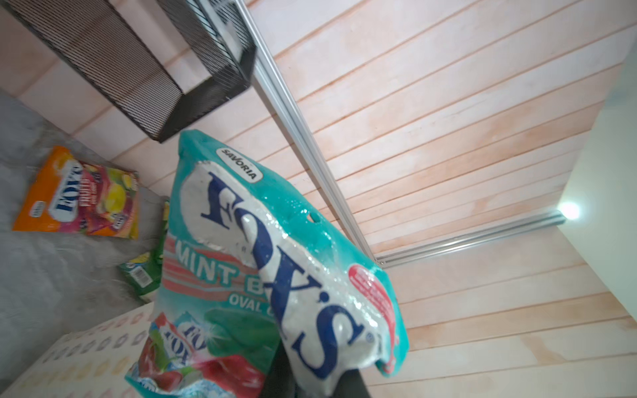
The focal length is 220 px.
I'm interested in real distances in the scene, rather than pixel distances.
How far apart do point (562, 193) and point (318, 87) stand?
770 mm

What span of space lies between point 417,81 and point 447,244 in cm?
56.2

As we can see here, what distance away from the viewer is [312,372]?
0.062 m

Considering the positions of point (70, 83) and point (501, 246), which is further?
point (501, 246)

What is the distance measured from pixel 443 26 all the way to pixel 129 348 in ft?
1.812

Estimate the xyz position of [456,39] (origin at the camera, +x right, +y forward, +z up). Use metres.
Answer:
(0.230, 0.354, 0.247)

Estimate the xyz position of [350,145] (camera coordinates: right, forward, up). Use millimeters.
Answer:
(83, 480, 121)

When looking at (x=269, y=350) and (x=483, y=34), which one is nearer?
(x=269, y=350)

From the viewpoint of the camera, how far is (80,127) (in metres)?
0.389

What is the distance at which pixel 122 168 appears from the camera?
0.457 m

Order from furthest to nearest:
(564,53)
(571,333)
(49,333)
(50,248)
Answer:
(571,333), (564,53), (50,248), (49,333)

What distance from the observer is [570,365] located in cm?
54.0

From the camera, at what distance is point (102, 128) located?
0.395 m

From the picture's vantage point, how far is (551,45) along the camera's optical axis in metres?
0.374

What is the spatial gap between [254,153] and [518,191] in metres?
0.718

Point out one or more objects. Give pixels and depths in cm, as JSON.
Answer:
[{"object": "teal packet", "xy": [275, 248], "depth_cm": 7.4}]

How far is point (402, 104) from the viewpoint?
0.425m

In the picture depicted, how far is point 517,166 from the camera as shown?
1.833 ft
